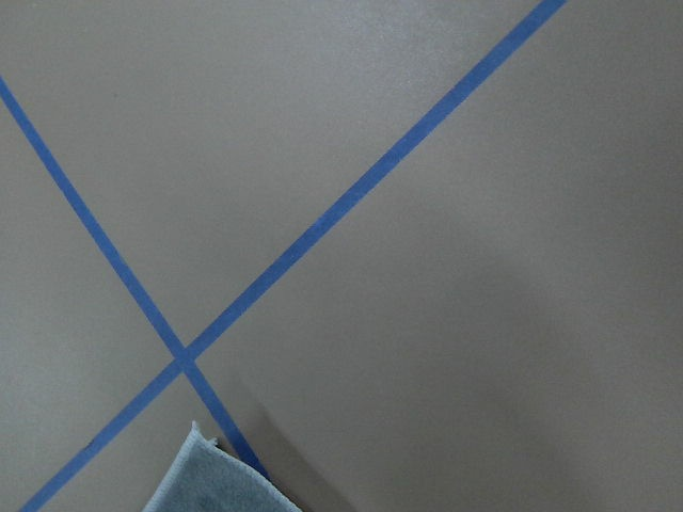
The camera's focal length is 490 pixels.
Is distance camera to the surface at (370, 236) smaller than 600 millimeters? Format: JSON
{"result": true}

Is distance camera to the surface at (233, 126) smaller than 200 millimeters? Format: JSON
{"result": false}

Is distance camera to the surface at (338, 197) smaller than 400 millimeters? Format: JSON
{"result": true}

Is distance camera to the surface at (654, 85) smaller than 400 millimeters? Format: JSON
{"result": true}

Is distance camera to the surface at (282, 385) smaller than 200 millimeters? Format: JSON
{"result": false}

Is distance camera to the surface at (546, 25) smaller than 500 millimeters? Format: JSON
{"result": true}

